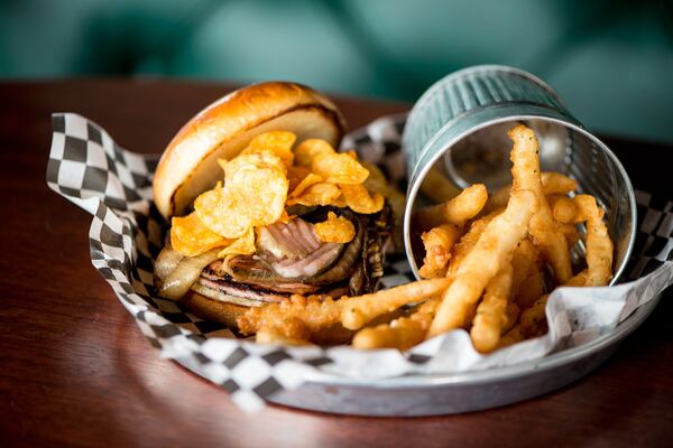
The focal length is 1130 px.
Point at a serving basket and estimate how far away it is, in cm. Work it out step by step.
Pixel: (343, 369)
Opposite edges: (92, 252), (612, 351)
Span in pixels = √((612 - 92)² + (351 - 252)²) = 529 px
Actual span ≈ 21.3 cm
Distance = focal length × actual span / span in pixels = 1130 × 21.3 / 529 = 45.5 cm
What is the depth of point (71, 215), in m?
0.580
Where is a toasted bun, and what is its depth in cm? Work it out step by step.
Pixel: (236, 133)
Opposite edges: (153, 185), (319, 93)
Span in pixels = √((319 - 153)² + (185 - 93)²) = 190 px
Actual span ≈ 8.9 cm
Distance = focal length × actual span / span in pixels = 1130 × 8.9 / 190 = 52.9 cm
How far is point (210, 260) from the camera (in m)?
0.509
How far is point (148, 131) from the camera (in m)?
0.683
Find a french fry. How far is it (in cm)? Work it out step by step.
Pixel: (544, 213)
Opposite edges: (516, 127), (563, 282)
Span in pixels = √((563 - 516)² + (282 - 127)²) = 162 px
Actual span ≈ 6.9 cm
Distance = focal length × actual span / span in pixels = 1130 × 6.9 / 162 = 48.1 cm
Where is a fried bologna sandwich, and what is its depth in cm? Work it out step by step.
Pixel: (266, 205)
Opposite edges: (156, 261), (362, 162)
Span in pixels = √((362 - 156)² + (261 - 162)²) = 229 px
Actual span ≈ 10.4 cm
Distance = focal length × actual span / span in pixels = 1130 × 10.4 / 229 = 51.3 cm
